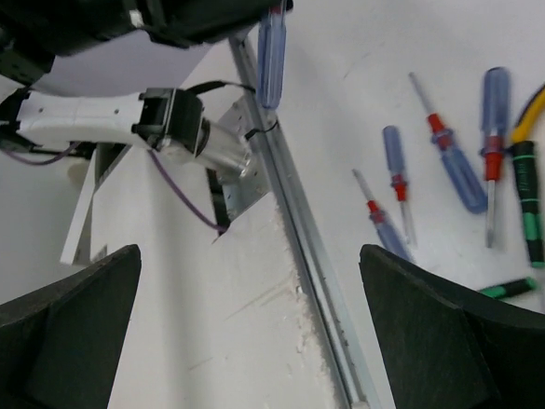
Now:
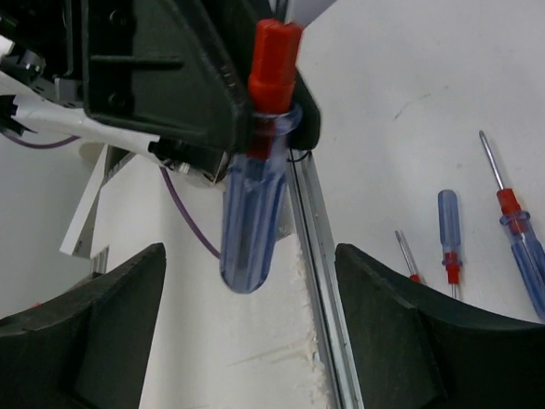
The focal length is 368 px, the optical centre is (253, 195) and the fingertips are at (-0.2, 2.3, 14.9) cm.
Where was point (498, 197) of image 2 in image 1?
[427, 122]
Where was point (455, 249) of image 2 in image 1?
[399, 172]
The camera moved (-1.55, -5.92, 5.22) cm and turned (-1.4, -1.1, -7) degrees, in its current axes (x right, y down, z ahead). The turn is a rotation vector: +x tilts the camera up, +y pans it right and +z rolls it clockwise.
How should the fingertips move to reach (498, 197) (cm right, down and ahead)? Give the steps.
Same point in image 1: (427, 122)
Lens distortion: small
Without the rotation = (427, 122) rotated by (1.4, 1.1, 7) degrees = (445, 134)
Disparity in y = 134 - 197 = -63 px
Pixels from centre = 134 - 195 = -61 px
Depth = (focal length × move down - pixels from centre × move ahead) / disparity = (368 × (-5.92) - (-61) × 5.22) / (-63) = (-2178.56 - (-318.42)) / (-63) = -1860.14 / (-63) = 29.5 cm
Right of the camera ≈ 20.0 cm
Down from the camera ≈ 0.2 cm
From the fingertips = (right, down, depth) - fingertips = (20.0, 0.2, 29.5) - (-0.2, 2.3, 14.9) = (20.2, -2.1, 14.6) cm
Between the fingers? no
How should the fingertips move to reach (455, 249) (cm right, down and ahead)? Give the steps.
Same point in image 1: (399, 172)
Lens distortion: small
Without the rotation = (399, 172) rotated by (1.4, 1.1, 7) degrees = (410, 181)
Disparity in y = 181 - 249 = -68 px
Pixels from centre = 181 - 195 = -14 px
Depth = (focal length × move down - pixels from centre × move ahead) / disparity = (368 × (-5.92) - (-14) × 5.22) / (-68) = (-2178.56 - (-73.08)) / (-68) = -2105.48 / (-68) = 31.0 cm
Right of the camera ≈ 17.2 cm
Down from the camera ≈ 4.6 cm
From the fingertips = (right, down, depth) - fingertips = (17.2, 4.6, 31.0) - (-0.2, 2.3, 14.9) = (17.4, 2.3, 16.1) cm
Between the fingers? no
